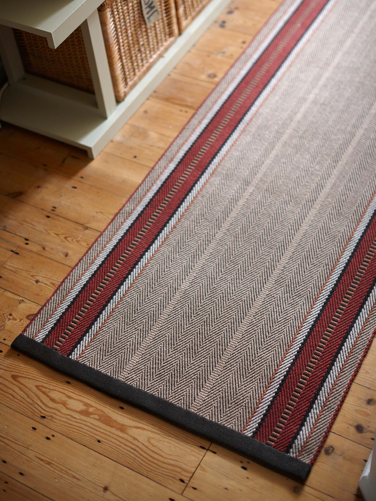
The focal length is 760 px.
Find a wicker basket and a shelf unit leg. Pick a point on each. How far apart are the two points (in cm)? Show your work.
Wicker basket: at (56, 59), depth ~ 209.5 cm
Shelf unit leg: at (99, 64), depth ~ 197.6 cm
Offset in the image plane ~ 13.7 cm
Depth offset = 209.5 - 197.6 = 11.9 cm
Straight-line distance = sqrt(offset in the image plane**2 + depth offset**2) = sqrt(13.7**2 + 11.9**2) = 18.1 cm
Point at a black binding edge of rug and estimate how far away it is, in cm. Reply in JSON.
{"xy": [166, 410], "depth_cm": 165.7}
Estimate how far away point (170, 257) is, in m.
1.859
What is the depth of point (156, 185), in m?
1.993
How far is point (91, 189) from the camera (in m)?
2.001
